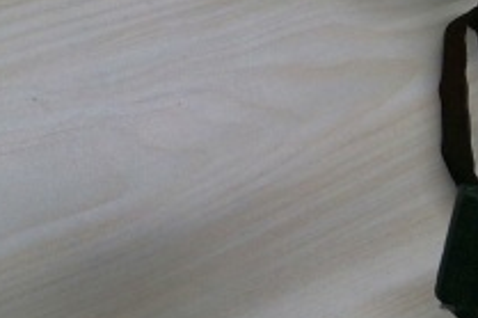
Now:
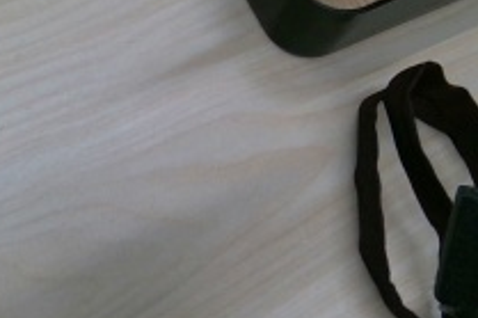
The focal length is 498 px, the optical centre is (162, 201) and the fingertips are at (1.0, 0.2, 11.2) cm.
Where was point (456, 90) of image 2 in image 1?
out of view
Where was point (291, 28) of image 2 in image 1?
out of view
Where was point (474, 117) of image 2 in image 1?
out of view
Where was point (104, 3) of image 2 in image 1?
out of view
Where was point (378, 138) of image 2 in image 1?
[467, 53]
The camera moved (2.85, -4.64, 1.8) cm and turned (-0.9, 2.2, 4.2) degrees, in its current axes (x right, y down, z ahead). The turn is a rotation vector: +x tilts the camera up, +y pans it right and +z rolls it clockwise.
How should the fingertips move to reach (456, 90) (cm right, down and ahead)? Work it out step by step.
Match in image 1: out of view, so can't triangulate
Depth ≈ 18.3 cm
Right of the camera = (x - centre x) × depth / focal length = (456 - 162) × 18.3 / 498 = 10.8 cm
Down from the camera = (y - centre y) × depth / focal length = (90 - 201) × 18.3 / 498 = -4.1 cm
Offset = (right, down, depth) - fingertips = (10.8, -4.1, 18.3) - (1.0, 0.2, 11.2) = (9.8, -4.3, 7.1) cm
If I closed now, would that point be between the fingertips? no
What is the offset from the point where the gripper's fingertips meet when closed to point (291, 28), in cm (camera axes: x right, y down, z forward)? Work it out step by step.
Match in image 1: out of view, so can't triangulate
Depth ≈ 17.6 cm
Right of the camera = (x - centre x) × depth / focal length = (291 - 162) × 17.6 / 498 = 4.6 cm
Down from the camera = (y - centre y) × depth / focal length = (28 - 201) × 17.6 / 498 = -6.1 cm
Offset = (right, down, depth) - fingertips = (4.6, -6.1, 17.6) - (1.0, 0.2, 11.2) = (3.6, -6.3, 6.4) cm
If I closed now, would that point be between the fingertips? no
